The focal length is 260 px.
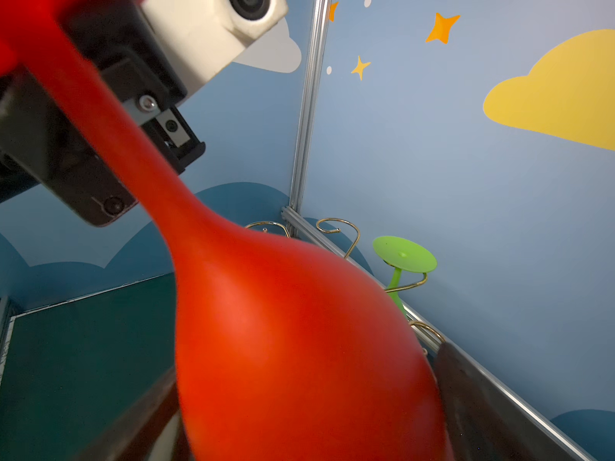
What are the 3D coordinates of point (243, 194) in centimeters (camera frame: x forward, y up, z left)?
(80.8, 10.8, 19.8)

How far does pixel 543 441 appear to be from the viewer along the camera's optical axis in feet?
0.20

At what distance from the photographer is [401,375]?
0.07m

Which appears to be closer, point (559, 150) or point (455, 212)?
point (559, 150)

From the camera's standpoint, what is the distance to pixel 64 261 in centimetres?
61.9

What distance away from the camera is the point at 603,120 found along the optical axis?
0.33 m

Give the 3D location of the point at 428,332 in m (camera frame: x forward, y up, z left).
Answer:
(0.563, -0.202, -0.259)

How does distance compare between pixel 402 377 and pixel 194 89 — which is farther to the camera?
pixel 194 89

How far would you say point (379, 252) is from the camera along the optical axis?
1.009 ft

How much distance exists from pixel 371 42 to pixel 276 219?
1.870 feet

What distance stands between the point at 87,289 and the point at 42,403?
29.3 cm

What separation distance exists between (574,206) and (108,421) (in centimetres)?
77.8

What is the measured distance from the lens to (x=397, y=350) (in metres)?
0.08

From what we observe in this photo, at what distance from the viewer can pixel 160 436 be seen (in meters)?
0.07

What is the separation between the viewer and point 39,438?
409 mm

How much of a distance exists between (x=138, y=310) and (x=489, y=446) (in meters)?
0.69

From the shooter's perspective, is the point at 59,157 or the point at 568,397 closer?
the point at 59,157
